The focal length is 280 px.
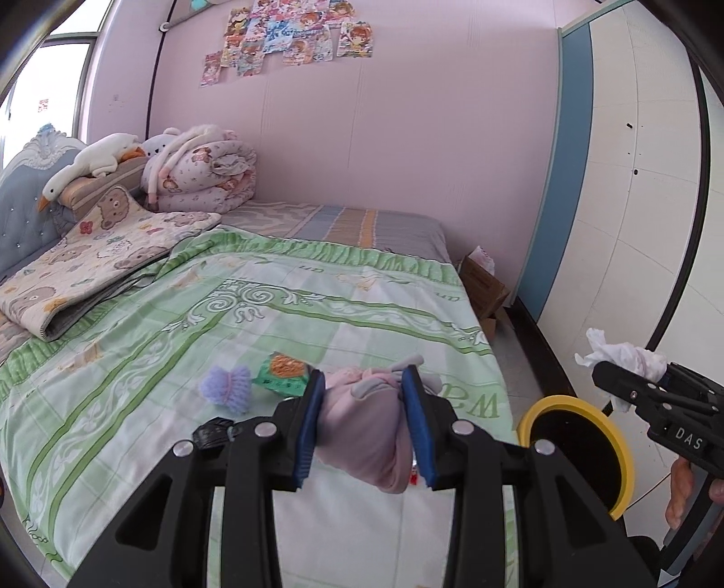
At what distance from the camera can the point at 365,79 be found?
1.198m

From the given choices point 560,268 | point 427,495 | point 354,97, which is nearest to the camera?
point 427,495

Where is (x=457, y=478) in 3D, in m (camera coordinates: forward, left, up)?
(0.061, -0.026, -0.046)

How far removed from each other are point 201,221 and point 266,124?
931 mm

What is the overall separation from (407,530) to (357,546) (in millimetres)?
53

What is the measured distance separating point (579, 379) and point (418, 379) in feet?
3.942

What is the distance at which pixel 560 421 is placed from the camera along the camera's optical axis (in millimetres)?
400

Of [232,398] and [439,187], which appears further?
[439,187]

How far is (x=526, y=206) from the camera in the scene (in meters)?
1.408

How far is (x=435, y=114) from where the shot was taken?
4.109 feet

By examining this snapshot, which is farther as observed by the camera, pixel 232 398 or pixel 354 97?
pixel 354 97

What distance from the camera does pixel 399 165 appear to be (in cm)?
144.5

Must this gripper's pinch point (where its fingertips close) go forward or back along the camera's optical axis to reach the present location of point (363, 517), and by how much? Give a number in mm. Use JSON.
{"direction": "forward", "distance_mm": 87}

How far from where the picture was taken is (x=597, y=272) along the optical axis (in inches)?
33.22

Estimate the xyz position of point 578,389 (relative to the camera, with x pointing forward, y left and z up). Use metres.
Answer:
(0.861, -0.898, -0.341)

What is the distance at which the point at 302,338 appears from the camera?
1.548 feet

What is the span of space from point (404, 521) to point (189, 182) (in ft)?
4.940

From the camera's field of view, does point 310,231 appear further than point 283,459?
Yes

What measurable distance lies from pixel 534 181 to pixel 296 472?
6.001ft

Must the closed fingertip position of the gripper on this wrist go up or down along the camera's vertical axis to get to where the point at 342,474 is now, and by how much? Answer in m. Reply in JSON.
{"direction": "down", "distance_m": 0.145}

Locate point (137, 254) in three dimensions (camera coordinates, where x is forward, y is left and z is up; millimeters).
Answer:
(628, 685, 161)

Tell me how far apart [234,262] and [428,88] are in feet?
4.598

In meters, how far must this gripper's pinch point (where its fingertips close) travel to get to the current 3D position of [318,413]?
0.037

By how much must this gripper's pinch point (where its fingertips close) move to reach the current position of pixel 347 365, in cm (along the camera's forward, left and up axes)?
(29.0, 2.3, -5.4)

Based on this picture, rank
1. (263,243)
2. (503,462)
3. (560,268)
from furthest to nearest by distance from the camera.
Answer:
(560,268) > (263,243) > (503,462)

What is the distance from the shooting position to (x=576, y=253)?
1.010 meters

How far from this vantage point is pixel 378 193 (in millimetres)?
1550
